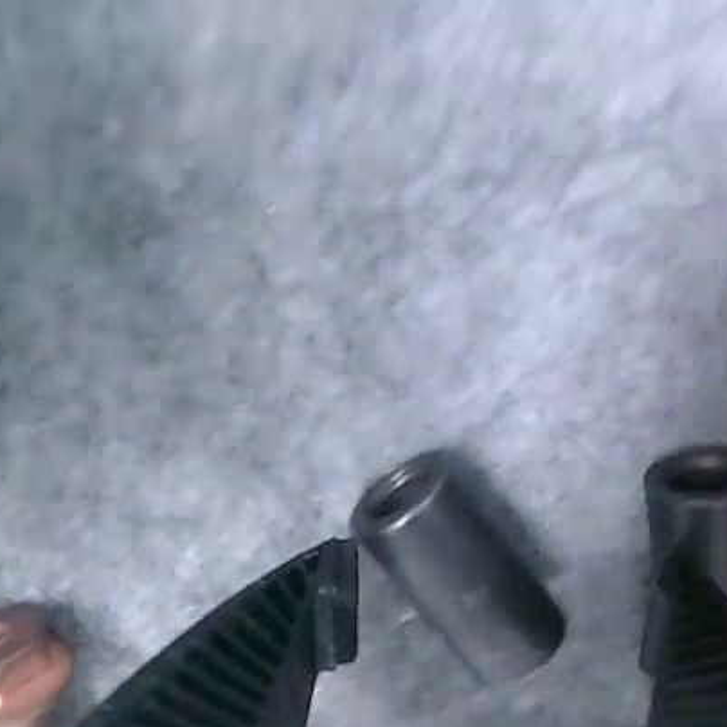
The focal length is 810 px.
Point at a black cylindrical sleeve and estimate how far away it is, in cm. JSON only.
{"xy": [459, 573], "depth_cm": 11.6}
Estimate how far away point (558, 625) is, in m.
0.12
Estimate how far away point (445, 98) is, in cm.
10.7
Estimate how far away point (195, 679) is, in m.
0.09
